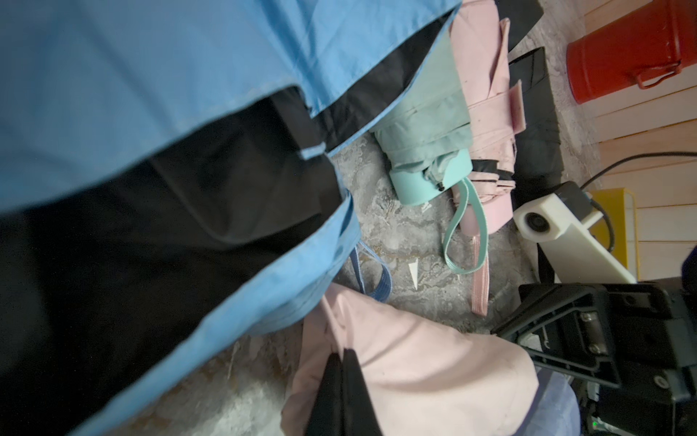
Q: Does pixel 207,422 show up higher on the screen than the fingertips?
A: No.
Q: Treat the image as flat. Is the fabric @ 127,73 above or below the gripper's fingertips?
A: In the image, the fabric @ 127,73 is above the gripper's fingertips.
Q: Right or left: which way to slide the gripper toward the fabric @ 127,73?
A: To grasp the fabric @ 127,73, the jaws have to slide left.
